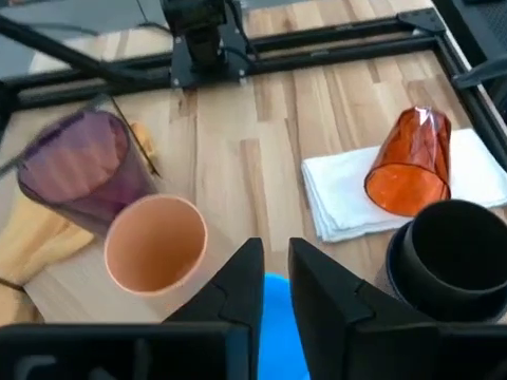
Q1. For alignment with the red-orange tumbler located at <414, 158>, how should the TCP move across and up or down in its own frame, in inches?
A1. right 6.4 and down 1.4

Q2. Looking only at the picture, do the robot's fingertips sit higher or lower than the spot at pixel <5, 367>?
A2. higher

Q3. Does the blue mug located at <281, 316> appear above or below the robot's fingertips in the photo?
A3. below

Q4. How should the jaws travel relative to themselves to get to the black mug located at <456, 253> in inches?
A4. right 7.0, down 4.1 and forward 6.8

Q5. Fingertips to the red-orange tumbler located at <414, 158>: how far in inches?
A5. 11.9

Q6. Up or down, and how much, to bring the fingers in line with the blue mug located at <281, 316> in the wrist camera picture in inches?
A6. down 6.7

